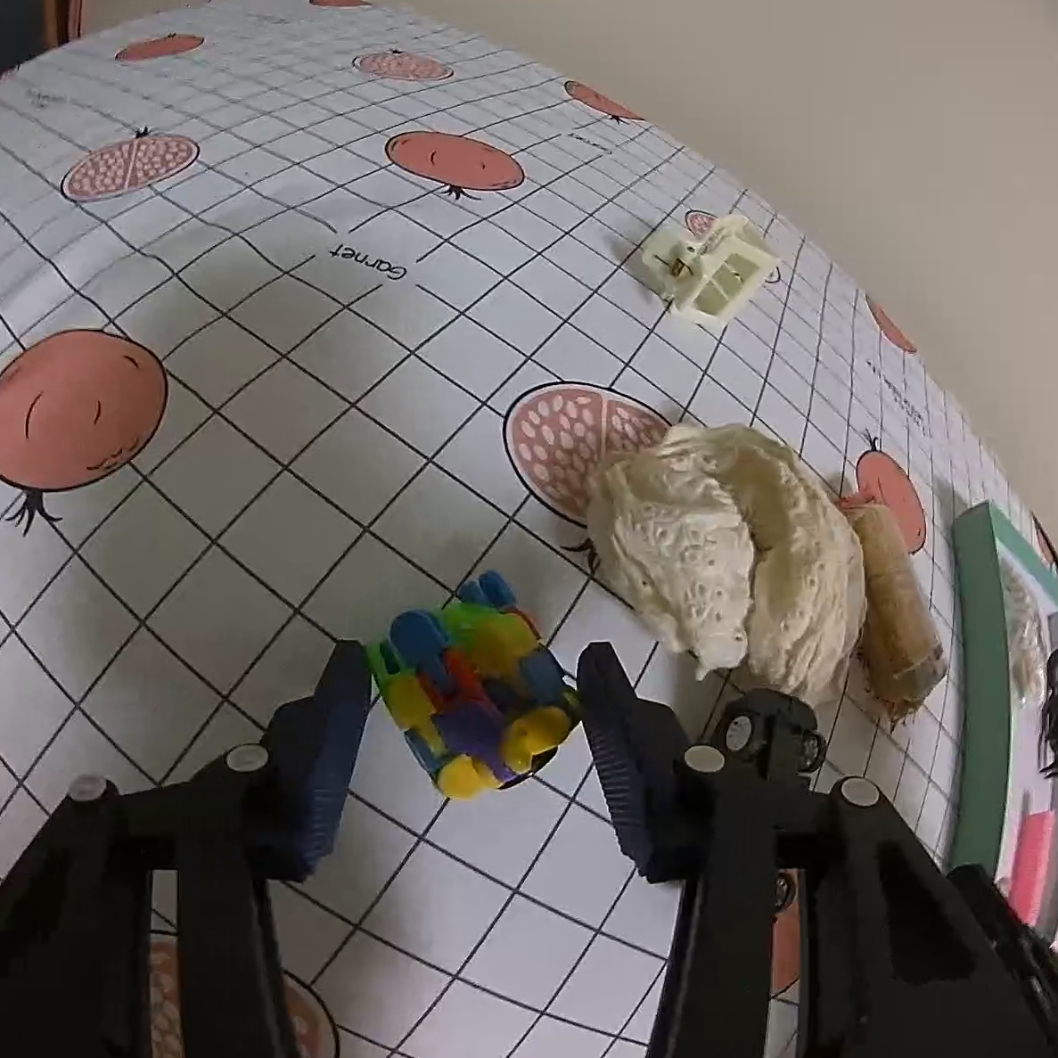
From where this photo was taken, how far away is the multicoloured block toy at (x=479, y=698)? 10.5 cm.
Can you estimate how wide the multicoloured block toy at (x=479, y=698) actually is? 3.5 cm.
